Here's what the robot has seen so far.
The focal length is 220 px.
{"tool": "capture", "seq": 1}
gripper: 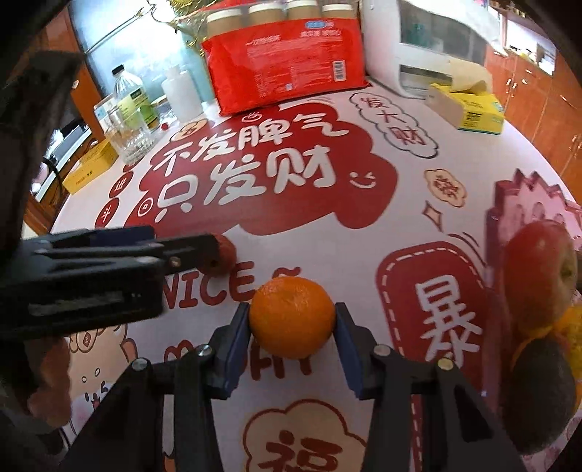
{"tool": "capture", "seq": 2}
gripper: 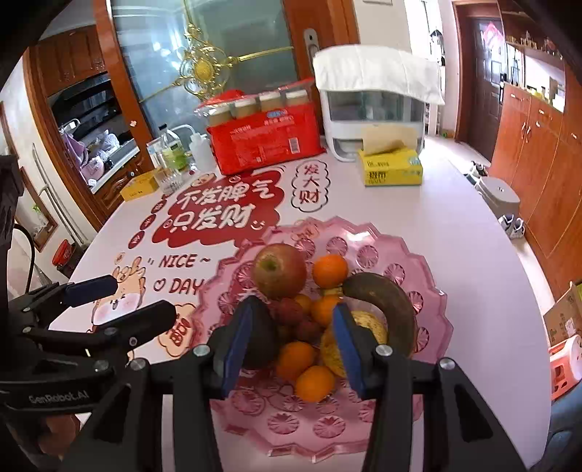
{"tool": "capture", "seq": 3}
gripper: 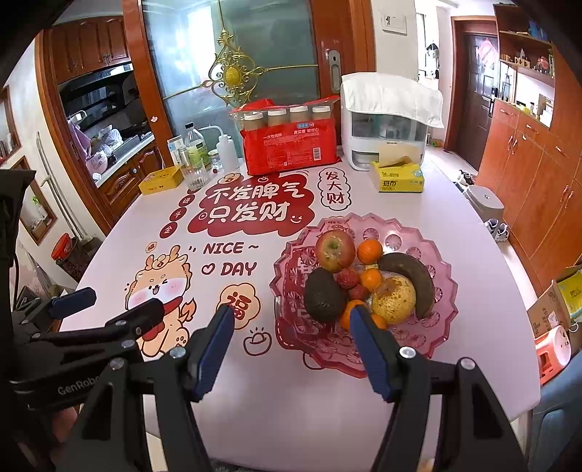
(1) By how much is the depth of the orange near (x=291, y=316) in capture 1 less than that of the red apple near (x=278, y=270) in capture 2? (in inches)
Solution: 5.5 inches
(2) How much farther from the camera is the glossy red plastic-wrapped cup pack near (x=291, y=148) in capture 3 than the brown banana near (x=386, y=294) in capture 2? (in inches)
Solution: 15.3 inches
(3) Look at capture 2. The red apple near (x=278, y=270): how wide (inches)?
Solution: approx. 2.5 inches
